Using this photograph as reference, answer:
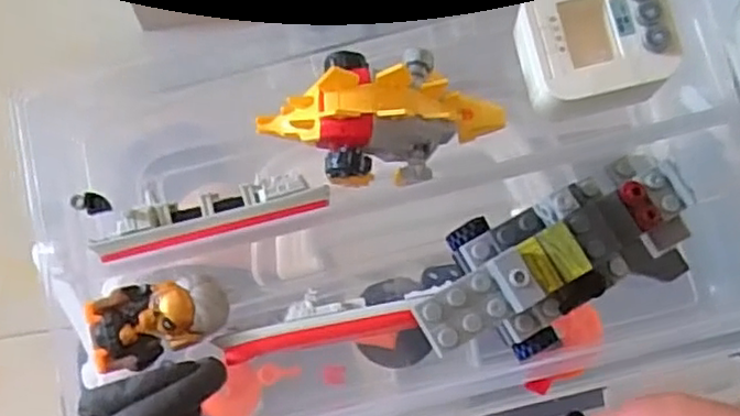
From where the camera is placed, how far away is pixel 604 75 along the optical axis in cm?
21.3

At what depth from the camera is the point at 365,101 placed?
207 mm

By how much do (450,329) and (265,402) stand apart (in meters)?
0.094

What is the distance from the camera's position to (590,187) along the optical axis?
0.220m

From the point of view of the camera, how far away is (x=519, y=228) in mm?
210

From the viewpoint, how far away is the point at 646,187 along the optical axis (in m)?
0.217

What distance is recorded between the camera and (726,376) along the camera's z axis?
0.872 feet

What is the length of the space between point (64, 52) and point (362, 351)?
817mm

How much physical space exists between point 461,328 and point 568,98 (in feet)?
0.247

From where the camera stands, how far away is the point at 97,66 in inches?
37.03

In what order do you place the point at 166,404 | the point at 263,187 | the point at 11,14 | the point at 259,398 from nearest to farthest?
the point at 166,404, the point at 263,187, the point at 259,398, the point at 11,14

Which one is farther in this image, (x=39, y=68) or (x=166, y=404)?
(x=39, y=68)

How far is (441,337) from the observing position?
0.194 metres

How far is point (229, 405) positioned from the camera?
0.256 meters

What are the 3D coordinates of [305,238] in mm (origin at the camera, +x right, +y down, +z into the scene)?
(-30, 14, 334)

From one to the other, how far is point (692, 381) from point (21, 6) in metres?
0.920

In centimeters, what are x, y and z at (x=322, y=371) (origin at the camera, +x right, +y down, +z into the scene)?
(-1.7, 5.9, 26.0)

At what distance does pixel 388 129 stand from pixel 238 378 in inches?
4.11

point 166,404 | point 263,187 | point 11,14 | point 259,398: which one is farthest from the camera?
point 11,14

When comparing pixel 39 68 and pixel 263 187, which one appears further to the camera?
pixel 39 68

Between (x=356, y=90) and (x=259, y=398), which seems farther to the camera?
(x=259, y=398)

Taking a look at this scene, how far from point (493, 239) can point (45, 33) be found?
88.0 centimetres

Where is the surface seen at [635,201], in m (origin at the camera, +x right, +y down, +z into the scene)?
(0.078, -0.002, 0.213)
